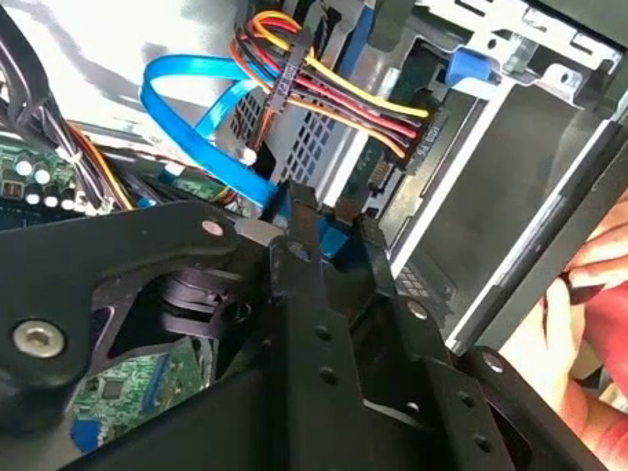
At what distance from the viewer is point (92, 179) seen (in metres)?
0.244

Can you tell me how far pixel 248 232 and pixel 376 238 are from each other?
4.6 cm

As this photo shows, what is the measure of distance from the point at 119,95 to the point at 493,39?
20.6cm

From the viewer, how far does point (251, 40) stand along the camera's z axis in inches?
6.87

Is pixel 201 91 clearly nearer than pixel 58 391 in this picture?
No

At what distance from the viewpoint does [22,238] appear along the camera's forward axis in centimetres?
7.9

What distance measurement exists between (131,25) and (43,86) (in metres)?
0.121

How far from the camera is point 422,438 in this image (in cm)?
8.7

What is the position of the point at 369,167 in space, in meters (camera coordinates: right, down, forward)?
(0.020, -0.024, 0.199)

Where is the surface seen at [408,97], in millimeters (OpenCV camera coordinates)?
(31, -46, 187)

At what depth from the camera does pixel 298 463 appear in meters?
0.062

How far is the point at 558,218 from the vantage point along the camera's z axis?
21.6 cm

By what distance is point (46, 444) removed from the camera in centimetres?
6.4

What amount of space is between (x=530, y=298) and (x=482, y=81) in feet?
0.335

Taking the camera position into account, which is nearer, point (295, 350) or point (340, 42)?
point (295, 350)

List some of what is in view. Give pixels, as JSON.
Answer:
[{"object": "blue cable", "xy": [219, 112]}]

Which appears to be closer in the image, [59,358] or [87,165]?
[59,358]

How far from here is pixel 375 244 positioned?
151mm
